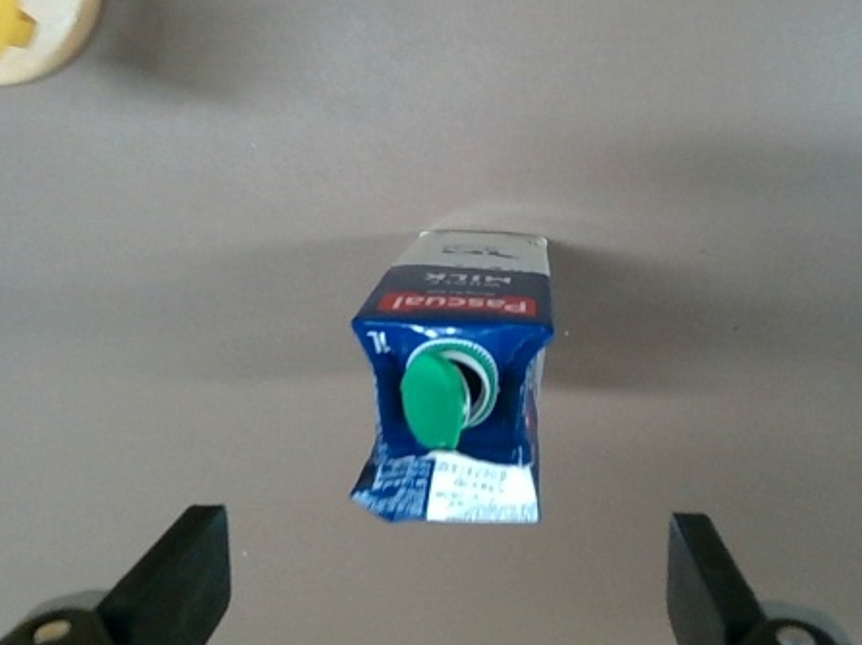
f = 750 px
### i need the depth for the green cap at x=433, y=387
approx. 9.7 inches

